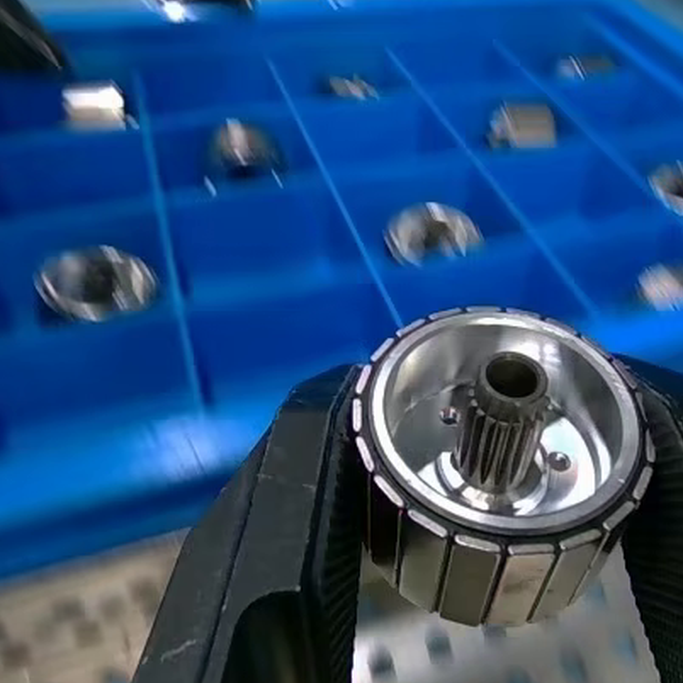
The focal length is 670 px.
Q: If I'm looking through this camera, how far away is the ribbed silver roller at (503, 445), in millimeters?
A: 73mm, roughly.
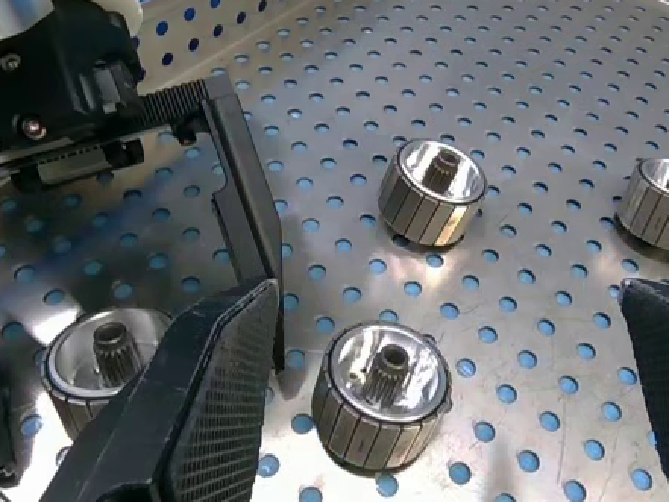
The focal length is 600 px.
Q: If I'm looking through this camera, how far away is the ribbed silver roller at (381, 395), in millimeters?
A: 165mm, roughly.
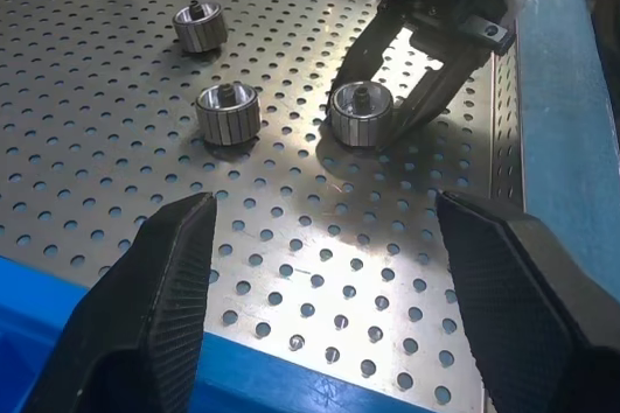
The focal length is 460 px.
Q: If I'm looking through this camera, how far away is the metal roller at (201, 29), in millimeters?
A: 301mm, roughly.
